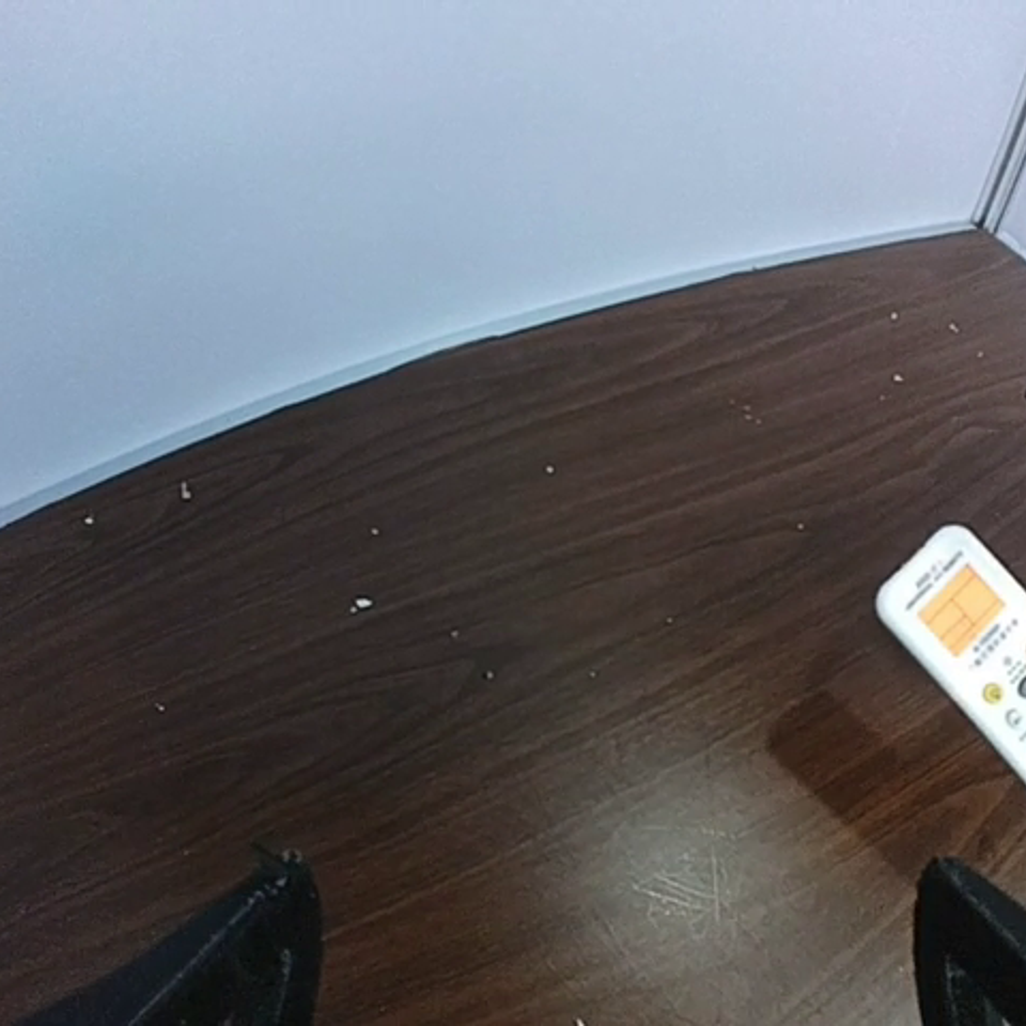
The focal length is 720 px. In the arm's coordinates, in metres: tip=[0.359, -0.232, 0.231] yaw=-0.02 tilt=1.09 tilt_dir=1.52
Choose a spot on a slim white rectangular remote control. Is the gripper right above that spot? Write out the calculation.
Slim white rectangular remote control: pixel (956, 608)
Where the gripper would land: (586, 978)
Error right in the image ~ 0.131 m
Error up in the image ~ 0.115 m
Image right, in the arm's axes = (cos(yaw), sin(yaw)) = (cos(-0.02), sin(-0.02)) = (1.000, -0.020)
Image up, in the arm's axes = (-sin(yaw), cos(yaw)) = (0.020, 1.000)
Move = error right * image right + error up * image up = 0.131 * (1.000, -0.020) + 0.115 * (0.020, 1.000) = (0.133, 0.112) m
Target = tip + move = (0.359, -0.232) + (0.133, 0.112) = (0.492, -0.120) m
Distance to move = sqrt(0.133**2 + 0.112**2) = 0.174 m
Lined up (within 0.02 m)? 0.174 >= 0.02, so no
